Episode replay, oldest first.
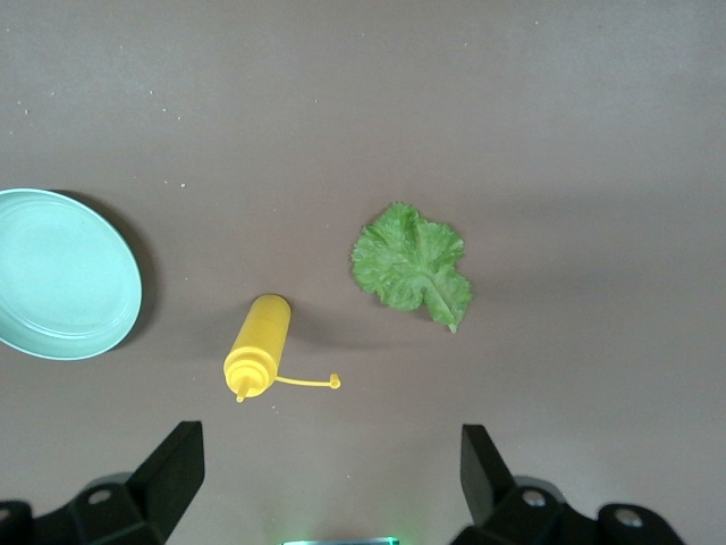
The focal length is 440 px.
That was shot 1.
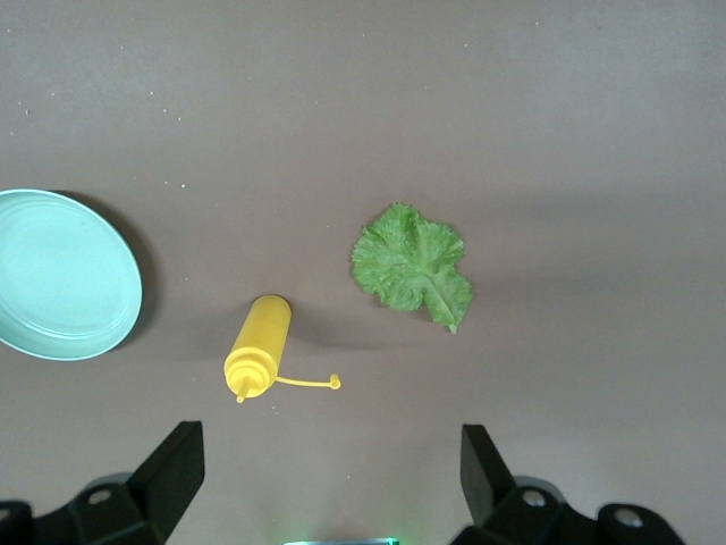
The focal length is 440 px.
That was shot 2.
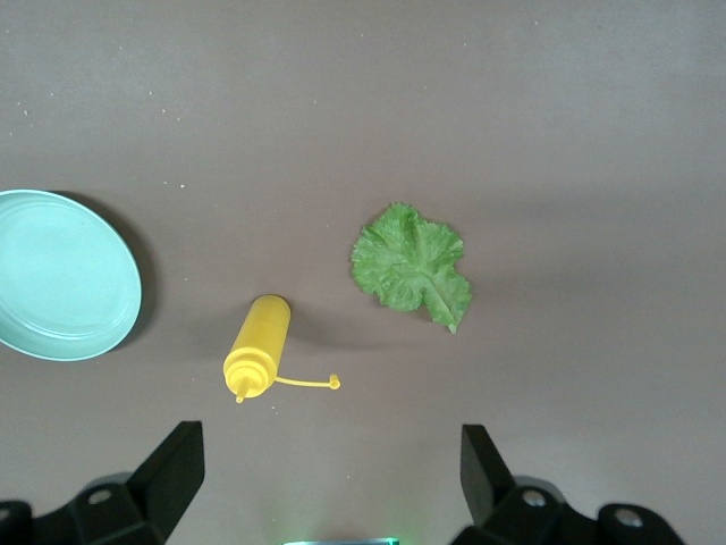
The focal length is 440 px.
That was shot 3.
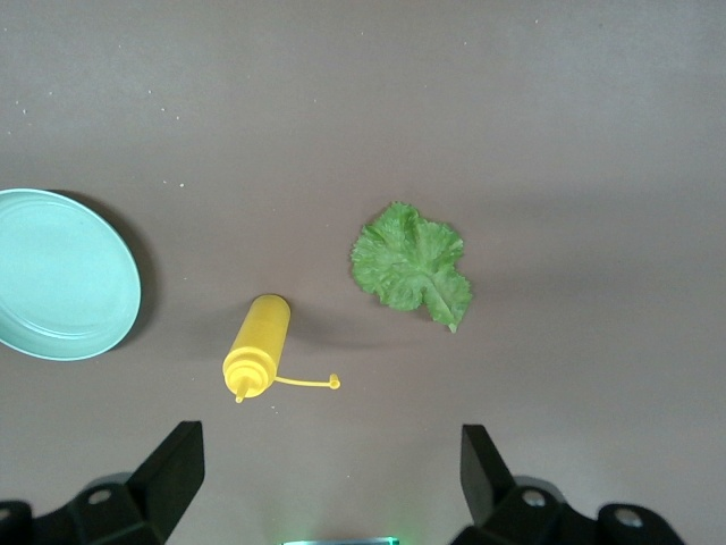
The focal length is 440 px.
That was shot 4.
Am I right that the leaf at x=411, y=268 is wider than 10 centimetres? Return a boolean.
True
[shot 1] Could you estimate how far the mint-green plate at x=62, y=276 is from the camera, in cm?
About 50 centimetres.
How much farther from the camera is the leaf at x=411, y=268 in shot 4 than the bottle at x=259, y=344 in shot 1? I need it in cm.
10 centimetres.
